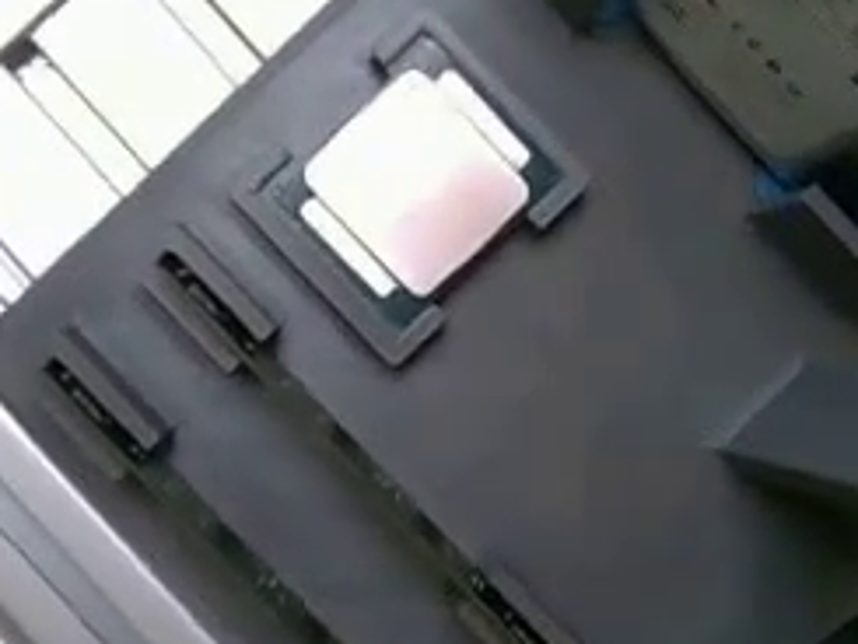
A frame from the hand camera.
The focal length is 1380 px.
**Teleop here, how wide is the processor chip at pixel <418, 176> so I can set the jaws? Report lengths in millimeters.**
48 mm

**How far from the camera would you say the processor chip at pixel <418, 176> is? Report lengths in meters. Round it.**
0.32 m

